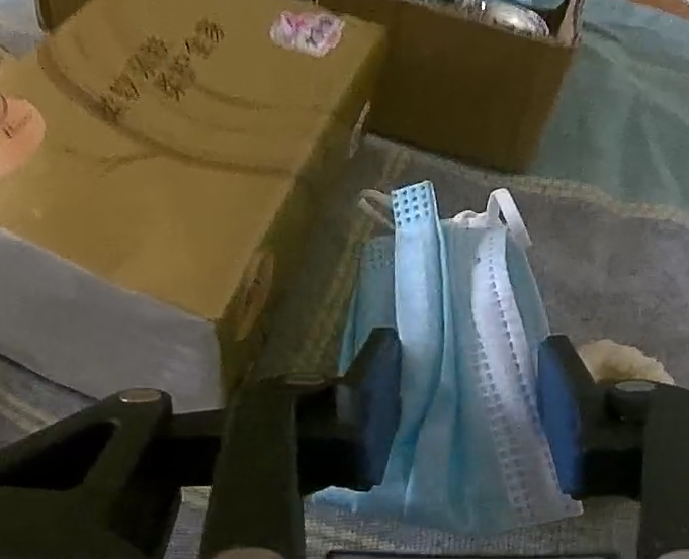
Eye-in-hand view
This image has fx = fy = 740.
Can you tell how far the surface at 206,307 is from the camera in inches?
About 6.2 in.
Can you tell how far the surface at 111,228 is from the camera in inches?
About 6.5 in.
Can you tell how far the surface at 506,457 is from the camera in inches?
About 5.1 in.
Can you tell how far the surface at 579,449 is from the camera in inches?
About 3.5 in.
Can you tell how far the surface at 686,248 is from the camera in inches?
About 10.3 in.
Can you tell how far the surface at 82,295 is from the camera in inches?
About 6.5 in.
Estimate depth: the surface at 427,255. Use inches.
About 6.0 in.
